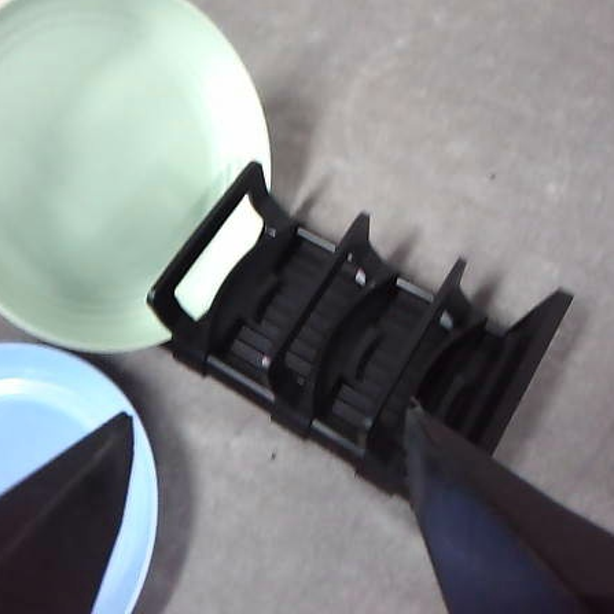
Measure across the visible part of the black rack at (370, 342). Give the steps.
Real size ~ 18.1 cm
Opposite edges: (186, 242), (512, 410)
Size in pixels = sqrt((512 - 186)**2 + (410 - 242)**2) = 367 px
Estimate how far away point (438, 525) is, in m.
0.101
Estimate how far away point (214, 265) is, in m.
0.379
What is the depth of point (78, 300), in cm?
34.1
